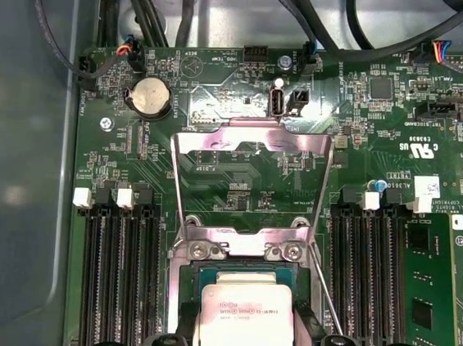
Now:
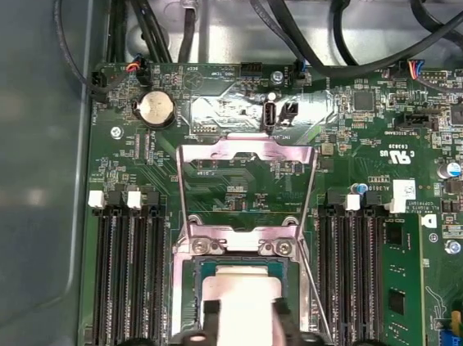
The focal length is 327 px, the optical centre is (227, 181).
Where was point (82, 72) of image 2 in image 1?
[68, 57]
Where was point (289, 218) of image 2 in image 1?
[299, 219]
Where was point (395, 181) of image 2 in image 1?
[417, 178]
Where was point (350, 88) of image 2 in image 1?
[365, 75]
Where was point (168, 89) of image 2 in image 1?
[164, 76]
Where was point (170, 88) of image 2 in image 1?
[165, 75]
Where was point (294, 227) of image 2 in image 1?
[305, 229]
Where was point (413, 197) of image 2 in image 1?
[437, 195]
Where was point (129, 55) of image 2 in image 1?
[121, 39]
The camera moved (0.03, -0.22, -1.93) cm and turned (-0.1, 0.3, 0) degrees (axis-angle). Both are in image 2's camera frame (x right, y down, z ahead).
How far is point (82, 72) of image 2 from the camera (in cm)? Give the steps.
Same point in image 1: (68, 57)
Lens distortion: small
With the camera's turn undone = (68, 57) rotated by (0.1, -0.3, 0) degrees = (66, 56)
Disparity in x = 66 − 82 = -16 px
Pixels from centre = 66 − 227 = -161 px
Depth = (focal length × move right − pixels from centre × move ahead) / disparity = (327 × 0.03 − (-161) × (-1.93)) / (-16) = (9.81 − 310.73) / (-16) = -300.92 / (-16) = 18.8 cm
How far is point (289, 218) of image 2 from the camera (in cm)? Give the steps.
Same point in image 1: (299, 219)
Lens distortion: small
With the camera's turn undone = (299, 219) rotated by (0.1, -0.3, 0) degrees = (297, 218)
Disparity in x = 297 − 289 = 8 px, too small to triangulate
Depth ≈ 18.6 cm
